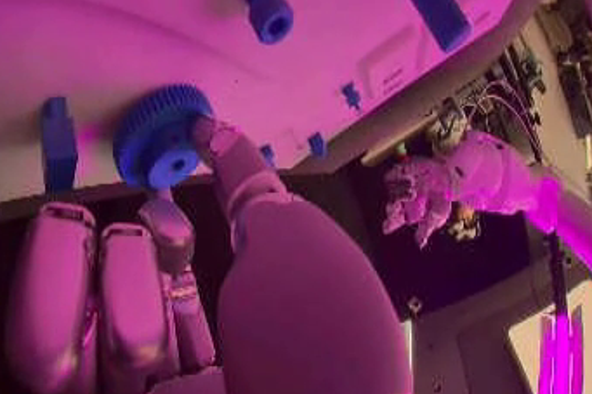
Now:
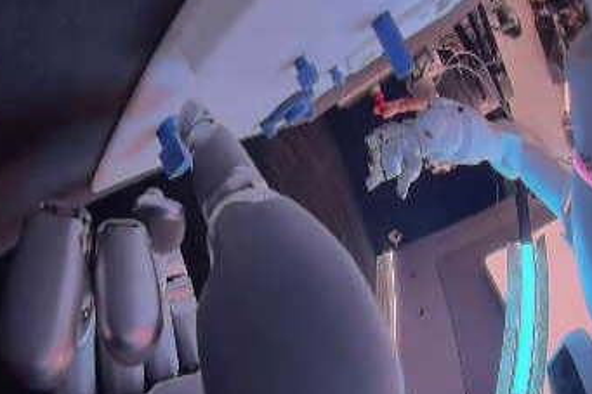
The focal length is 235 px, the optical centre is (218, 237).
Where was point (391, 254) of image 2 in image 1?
[409, 323]
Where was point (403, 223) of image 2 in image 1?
[424, 290]
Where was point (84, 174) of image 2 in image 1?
out of view
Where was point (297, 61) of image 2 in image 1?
out of view
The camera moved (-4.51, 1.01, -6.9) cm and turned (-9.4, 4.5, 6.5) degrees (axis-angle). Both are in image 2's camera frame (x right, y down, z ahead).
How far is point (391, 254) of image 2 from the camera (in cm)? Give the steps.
In image 1: (409, 323)
Lens distortion: too large to triangulate
Estimated depth: about 235.1 cm
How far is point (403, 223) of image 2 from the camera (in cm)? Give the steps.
In image 1: (424, 290)
Lens distortion: too large to triangulate
Estimated depth: about 225.5 cm
